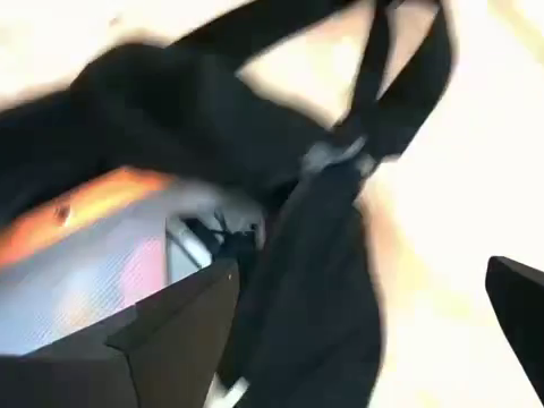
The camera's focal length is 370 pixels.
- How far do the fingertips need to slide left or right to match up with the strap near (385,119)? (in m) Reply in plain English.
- The left/right displacement of the strap near (385,119) relative to the tool tip is 0.043 meters right.
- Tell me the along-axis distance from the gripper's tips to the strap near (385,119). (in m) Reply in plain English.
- The fingertips would draw even with the strap near (385,119) after a forward move of 0.239 meters.
